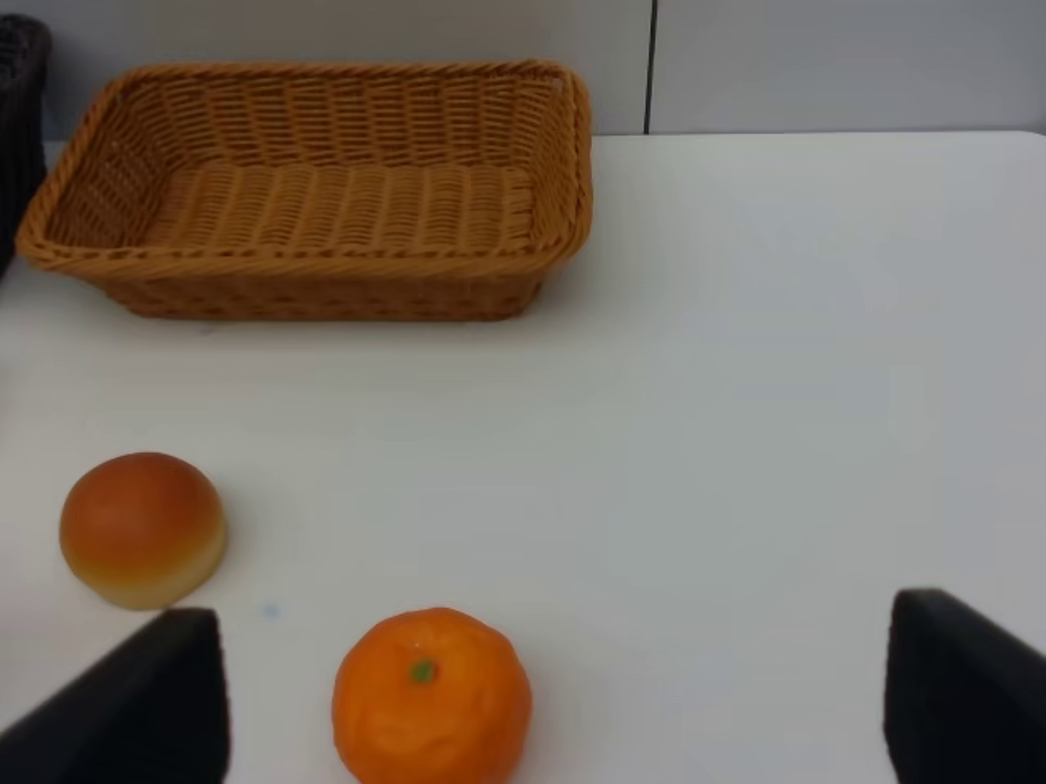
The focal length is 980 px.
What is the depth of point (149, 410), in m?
0.51
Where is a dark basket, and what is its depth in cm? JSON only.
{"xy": [26, 98], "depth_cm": 55.4}
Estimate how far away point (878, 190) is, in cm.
61.1
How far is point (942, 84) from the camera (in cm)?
62.6
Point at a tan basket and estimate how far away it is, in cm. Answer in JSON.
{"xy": [216, 191], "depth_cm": 62.0}
